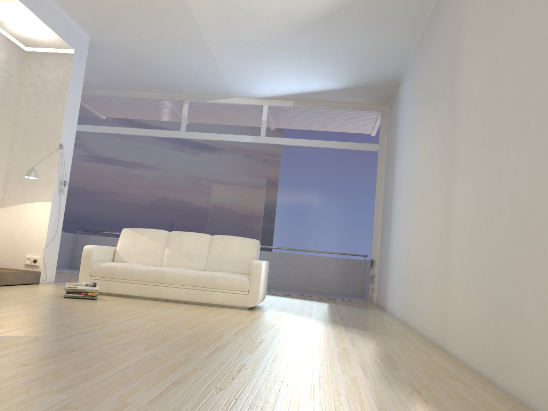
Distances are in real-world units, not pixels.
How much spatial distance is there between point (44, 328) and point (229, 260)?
3.07m

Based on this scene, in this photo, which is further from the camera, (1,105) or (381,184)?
(381,184)

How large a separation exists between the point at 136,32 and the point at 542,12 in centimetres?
558

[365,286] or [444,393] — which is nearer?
[444,393]

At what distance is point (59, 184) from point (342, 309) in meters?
4.27

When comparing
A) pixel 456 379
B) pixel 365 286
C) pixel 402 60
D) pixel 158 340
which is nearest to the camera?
pixel 456 379

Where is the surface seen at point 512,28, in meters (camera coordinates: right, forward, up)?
(1.43, 2.84, 1.06)

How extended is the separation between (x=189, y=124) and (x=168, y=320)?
11659 millimetres

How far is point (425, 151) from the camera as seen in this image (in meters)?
5.12

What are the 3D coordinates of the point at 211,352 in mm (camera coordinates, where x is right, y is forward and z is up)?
(-372, 2834, -877)

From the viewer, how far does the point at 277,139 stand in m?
8.82

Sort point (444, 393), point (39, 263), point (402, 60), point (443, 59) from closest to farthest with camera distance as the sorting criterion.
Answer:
point (444, 393) → point (443, 59) → point (39, 263) → point (402, 60)

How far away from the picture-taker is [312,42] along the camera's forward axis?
6.48 metres

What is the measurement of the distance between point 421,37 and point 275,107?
3668 mm

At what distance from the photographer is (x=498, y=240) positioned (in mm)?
2801

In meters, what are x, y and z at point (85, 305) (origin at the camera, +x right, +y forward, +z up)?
(-1.78, 4.49, -0.94)

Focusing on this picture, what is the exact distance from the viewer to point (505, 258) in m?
2.67

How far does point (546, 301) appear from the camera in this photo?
2.16 m

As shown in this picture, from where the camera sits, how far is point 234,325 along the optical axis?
409cm

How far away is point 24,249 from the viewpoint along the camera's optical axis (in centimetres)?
630

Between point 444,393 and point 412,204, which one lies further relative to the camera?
point 412,204

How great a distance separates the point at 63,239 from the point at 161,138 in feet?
16.9

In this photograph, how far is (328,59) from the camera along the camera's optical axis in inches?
274
